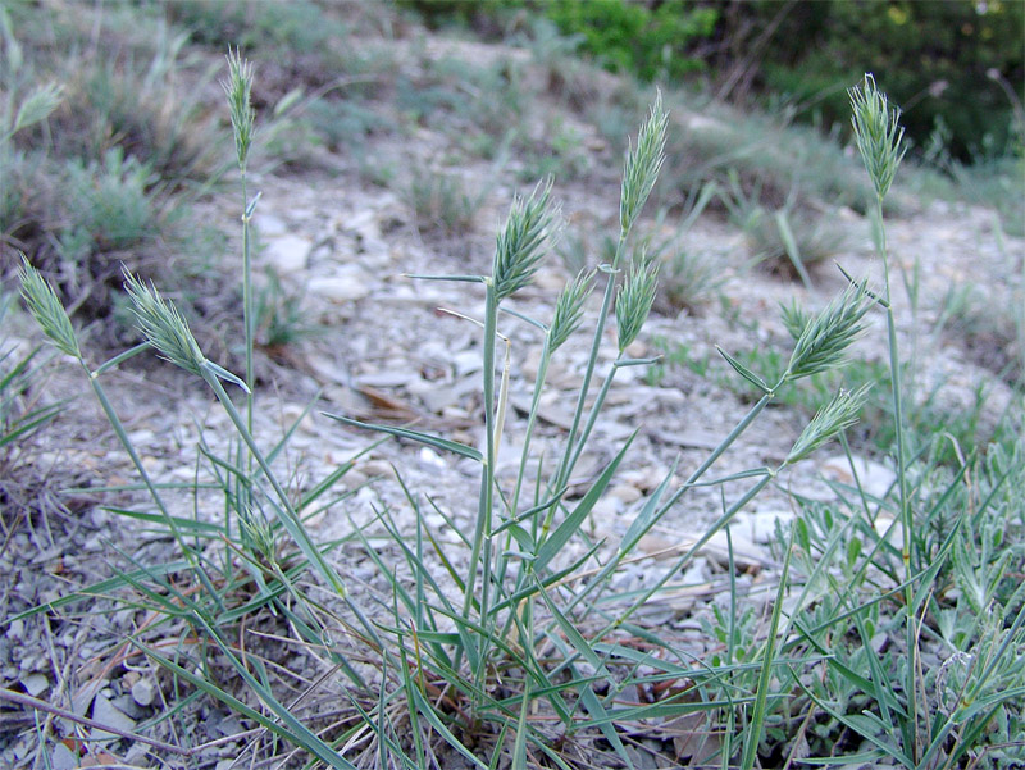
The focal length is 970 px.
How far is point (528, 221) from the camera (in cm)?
29.4
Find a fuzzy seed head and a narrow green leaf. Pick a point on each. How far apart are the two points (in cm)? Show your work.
Fuzzy seed head: at (643, 164), depth: about 32.0 cm
Narrow green leaf: at (413, 437), depth: about 31.9 cm
Gap in the image plane: about 11.7 cm
Depth gap = 32.0 - 31.9 = 0.1 cm
Total distance = sqrt(gap in the image plane^2 + depth gap^2) = sqrt(11.7^2 + 0.1^2) = 11.7 cm
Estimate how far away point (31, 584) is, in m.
0.470
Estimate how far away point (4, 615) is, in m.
0.455
